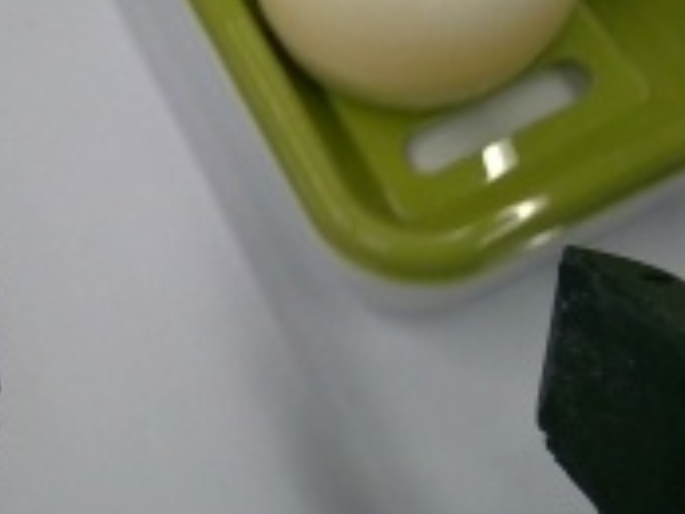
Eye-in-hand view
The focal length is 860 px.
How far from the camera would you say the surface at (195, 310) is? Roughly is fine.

Estimated at 7 inches.

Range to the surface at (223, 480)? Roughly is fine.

The camera is 7 inches from the surface at (223, 480).

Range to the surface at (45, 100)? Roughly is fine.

It's about 8 inches away.

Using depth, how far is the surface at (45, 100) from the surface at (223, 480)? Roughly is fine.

Close to 4 inches.

